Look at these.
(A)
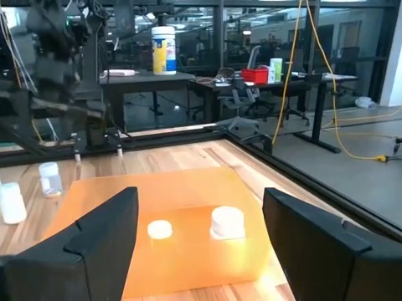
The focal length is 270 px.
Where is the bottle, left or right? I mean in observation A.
left
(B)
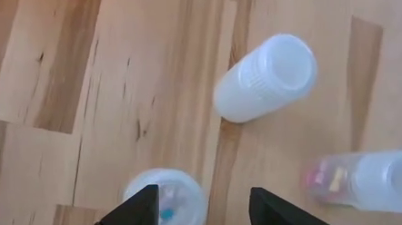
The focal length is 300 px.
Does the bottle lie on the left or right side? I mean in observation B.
right
